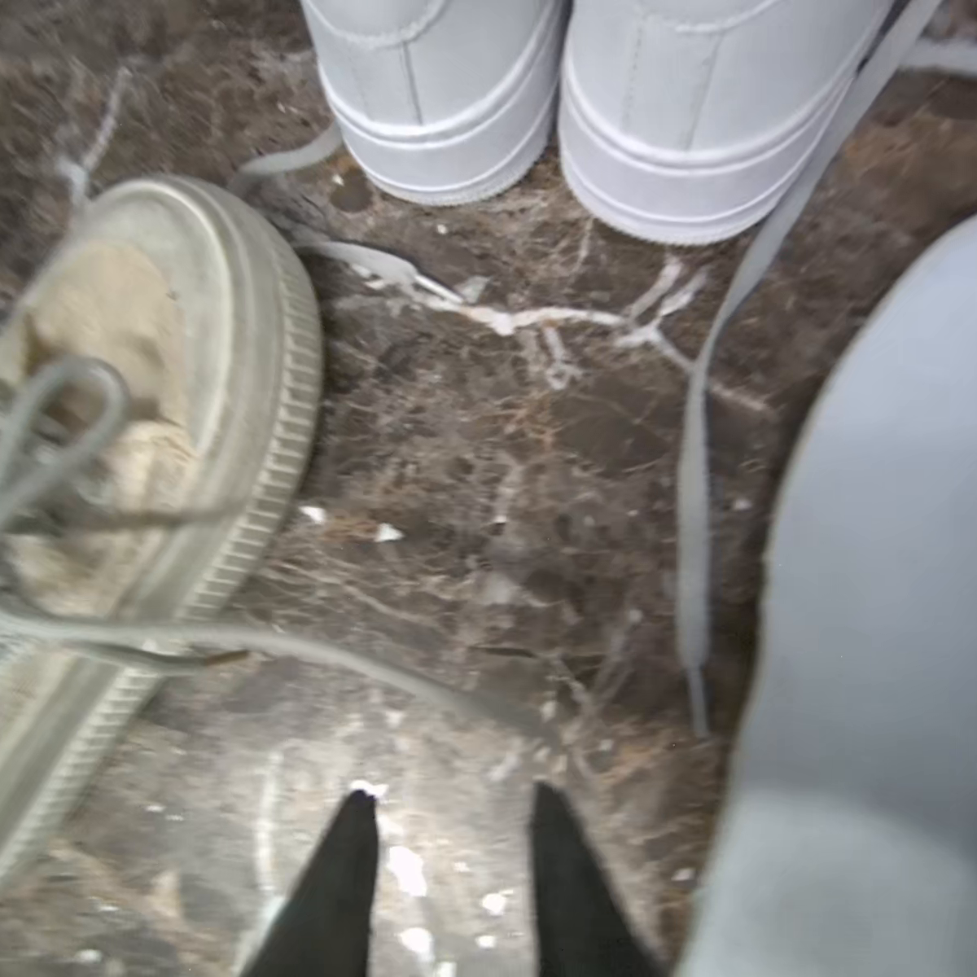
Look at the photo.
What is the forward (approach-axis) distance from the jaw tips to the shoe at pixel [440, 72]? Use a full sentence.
To be level with the shoe at pixel [440, 72], the gripper must still advance 4 in.
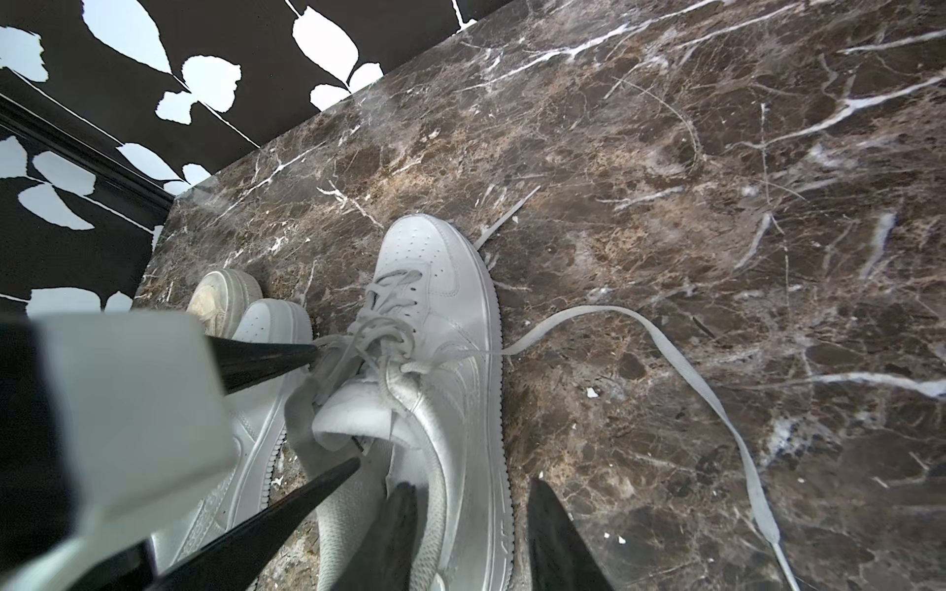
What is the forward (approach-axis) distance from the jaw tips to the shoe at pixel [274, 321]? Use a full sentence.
To be level with the shoe at pixel [274, 321], the gripper must still advance 9 in.
